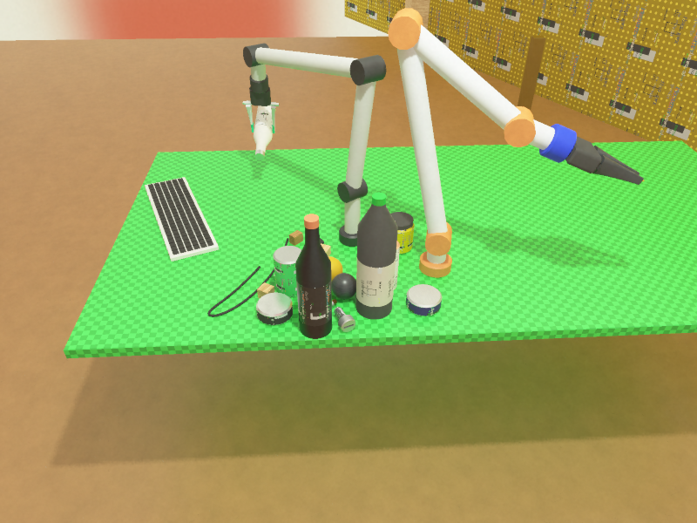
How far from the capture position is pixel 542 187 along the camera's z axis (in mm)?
1807

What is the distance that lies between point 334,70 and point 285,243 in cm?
49.0

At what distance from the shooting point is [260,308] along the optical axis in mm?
1279

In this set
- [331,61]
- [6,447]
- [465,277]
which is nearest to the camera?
[331,61]

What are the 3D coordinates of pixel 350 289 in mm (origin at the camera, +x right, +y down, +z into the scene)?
(5, 68, 1319)

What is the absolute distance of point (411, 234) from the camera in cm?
148.1

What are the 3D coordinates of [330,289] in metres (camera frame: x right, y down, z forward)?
(-0.039, 0.062, 1.195)

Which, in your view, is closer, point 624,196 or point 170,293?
point 170,293

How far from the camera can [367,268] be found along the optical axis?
1.216 metres

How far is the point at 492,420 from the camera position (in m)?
1.800

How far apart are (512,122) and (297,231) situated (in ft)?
2.172

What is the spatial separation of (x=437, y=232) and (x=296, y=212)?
0.501 meters

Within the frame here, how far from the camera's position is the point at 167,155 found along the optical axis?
6.482ft

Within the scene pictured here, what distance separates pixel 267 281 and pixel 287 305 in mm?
149

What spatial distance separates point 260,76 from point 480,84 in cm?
72.0

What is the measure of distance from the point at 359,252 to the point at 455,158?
2.994 ft

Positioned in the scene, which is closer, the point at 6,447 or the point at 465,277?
the point at 465,277

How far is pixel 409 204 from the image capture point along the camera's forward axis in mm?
1718

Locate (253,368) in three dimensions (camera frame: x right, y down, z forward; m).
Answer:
(-0.339, 0.383, 1.973)

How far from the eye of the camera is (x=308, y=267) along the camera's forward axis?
113.3 cm

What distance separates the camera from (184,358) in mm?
2007

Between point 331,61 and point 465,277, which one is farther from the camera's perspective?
point 465,277

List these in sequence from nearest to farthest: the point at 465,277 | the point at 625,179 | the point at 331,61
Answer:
the point at 625,179 < the point at 331,61 < the point at 465,277
